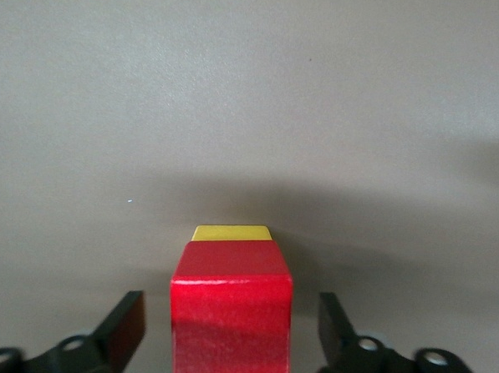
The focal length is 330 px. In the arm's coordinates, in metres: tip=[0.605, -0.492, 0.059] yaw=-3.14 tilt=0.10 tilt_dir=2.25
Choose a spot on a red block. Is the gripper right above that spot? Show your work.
Red block: at (231, 313)
Spot straight below the gripper: (232, 301)
Gap right in the image ≈ 0.000 m
Gap up in the image ≈ 0.009 m, after correcting for the viewing angle (in raw pixels, the point is below the landing spot)
Image right, in the arm's axes = (cos(yaw), sin(yaw)) = (cos(-3.14), sin(-3.14)) = (-1.000, -0.002)
Image up, in the arm's axes = (-sin(yaw), cos(yaw)) = (0.002, -1.000)
Move = gap right × image right + gap up × image up = 0.000 × (-1.000, -0.002) + 0.009 × (0.002, -1.000) = (0.000, -0.009) m
Goal = tip + move = (0.605, -0.492) + (0.000, -0.009) = (0.605, -0.501) m
Distance to move = √(0.000² + (-0.009)²) = 0.009 m
Lined up (within 0.02 m)? 0.009 < 0.02, so yes
